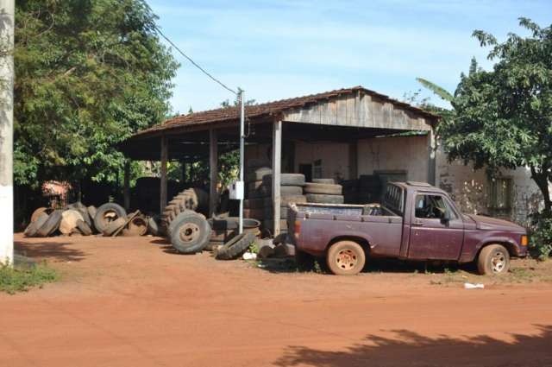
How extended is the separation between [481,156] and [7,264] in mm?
11353

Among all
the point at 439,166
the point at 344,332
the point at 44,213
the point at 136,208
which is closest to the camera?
the point at 344,332

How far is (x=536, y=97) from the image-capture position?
1567 centimetres

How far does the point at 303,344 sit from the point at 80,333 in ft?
8.66

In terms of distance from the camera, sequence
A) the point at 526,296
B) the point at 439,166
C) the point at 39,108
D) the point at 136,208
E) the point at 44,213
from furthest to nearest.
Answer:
1. the point at 136,208
2. the point at 44,213
3. the point at 439,166
4. the point at 39,108
5. the point at 526,296

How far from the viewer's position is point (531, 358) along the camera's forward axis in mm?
6668

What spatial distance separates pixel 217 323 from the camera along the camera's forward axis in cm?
821

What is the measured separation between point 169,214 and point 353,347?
12.8 meters

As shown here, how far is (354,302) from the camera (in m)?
9.88

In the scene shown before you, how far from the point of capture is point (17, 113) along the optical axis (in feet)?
41.6

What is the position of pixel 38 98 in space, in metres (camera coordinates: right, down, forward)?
(-4.53, -1.63, 12.10)

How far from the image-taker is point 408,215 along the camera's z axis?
12.6 m

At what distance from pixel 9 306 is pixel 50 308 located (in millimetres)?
637

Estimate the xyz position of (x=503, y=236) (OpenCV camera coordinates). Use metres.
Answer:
(4.63, 1.07, 12.95)

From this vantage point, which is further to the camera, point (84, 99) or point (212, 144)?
point (212, 144)

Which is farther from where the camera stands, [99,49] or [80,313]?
[99,49]

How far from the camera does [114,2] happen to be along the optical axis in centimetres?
1326

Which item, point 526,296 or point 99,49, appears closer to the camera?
point 526,296

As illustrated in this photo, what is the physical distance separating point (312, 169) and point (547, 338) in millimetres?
16731

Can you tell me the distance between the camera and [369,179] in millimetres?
19547

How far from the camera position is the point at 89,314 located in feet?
28.6

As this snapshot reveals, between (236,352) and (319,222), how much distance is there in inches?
234

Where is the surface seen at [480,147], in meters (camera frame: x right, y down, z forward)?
(4.97, -0.88, 15.41)
